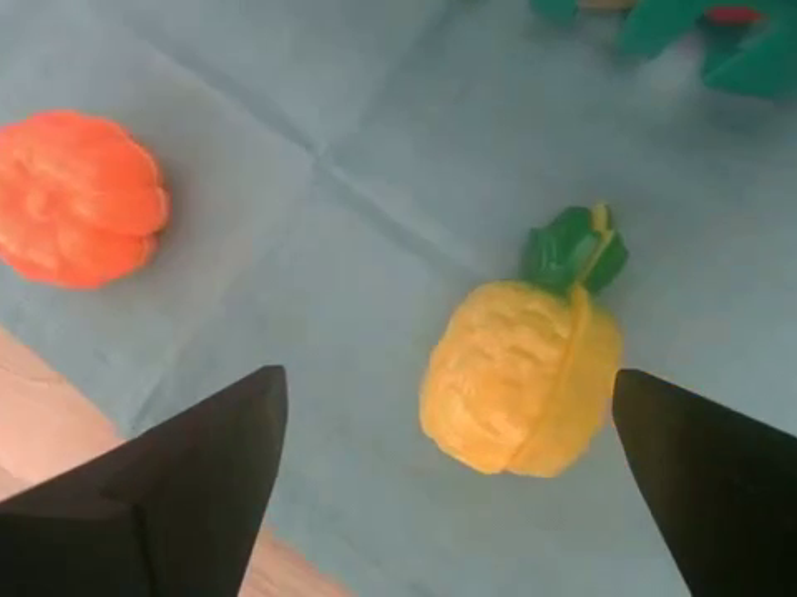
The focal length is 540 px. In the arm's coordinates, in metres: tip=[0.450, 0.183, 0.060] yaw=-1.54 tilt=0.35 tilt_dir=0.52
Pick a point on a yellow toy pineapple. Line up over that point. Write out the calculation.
Yellow toy pineapple: at (528, 354)
Spot straight below the gripper: (471, 366)
Error right in the image ≈ 0.014 m
Error up in the image ≈ 0.003 m
Image right, in the arm's axes = (cos(yaw), sin(yaw)) = (cos(-1.54), sin(-1.54)) = (0.031, -1.000)
Image up, in the arm's axes = (-sin(yaw), cos(yaw)) = (1.000, 0.031)
Move = error right · image right + error up · image up = 0.014 · (0.031, -1.000) + 0.003 · (1.000, 0.031) = (0.003, -0.014) m
Target = tip + move = (0.450, 0.183) + (0.003, -0.014) = (0.453, 0.169) m
Distance to move = √(0.003² + (-0.014)²) = 0.014 m
Lined up before moving (within 0.02 m)? 0.014 < 0.02, so yes
